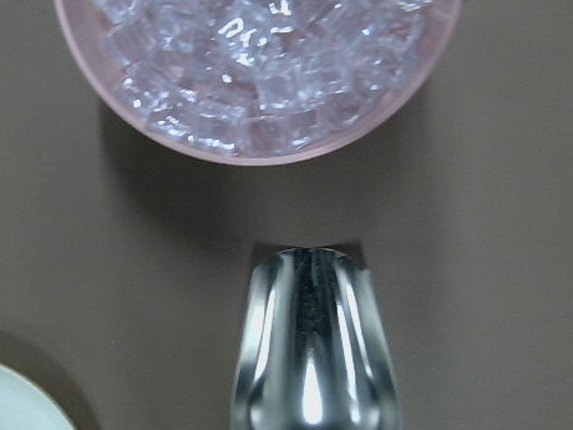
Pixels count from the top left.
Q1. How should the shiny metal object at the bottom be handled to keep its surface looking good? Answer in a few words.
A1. Gently, without scraping it

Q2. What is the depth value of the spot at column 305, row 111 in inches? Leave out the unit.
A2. 11.8

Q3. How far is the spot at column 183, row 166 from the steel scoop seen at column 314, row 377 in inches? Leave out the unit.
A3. 6.1

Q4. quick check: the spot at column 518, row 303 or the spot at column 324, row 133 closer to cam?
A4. spot at column 324, row 133

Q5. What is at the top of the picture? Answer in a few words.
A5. A pink container of clear cubes

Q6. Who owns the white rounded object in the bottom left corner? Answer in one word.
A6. Unknown

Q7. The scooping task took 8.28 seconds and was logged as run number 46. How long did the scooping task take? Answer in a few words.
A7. 8.28 seconds

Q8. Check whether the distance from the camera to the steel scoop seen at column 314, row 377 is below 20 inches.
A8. yes

